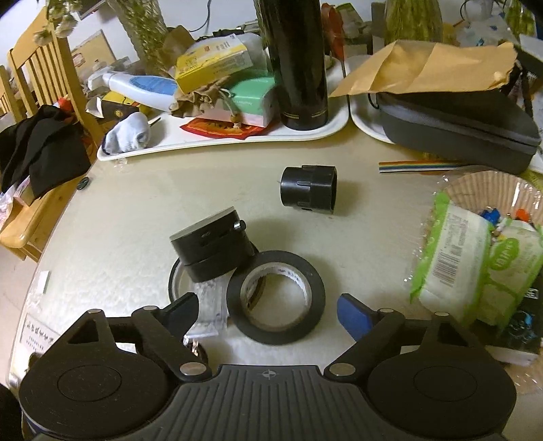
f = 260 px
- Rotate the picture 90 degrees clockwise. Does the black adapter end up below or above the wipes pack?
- Above.
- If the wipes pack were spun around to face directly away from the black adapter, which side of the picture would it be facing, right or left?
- Right.
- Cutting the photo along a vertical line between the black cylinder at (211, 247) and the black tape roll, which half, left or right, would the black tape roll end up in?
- Right.
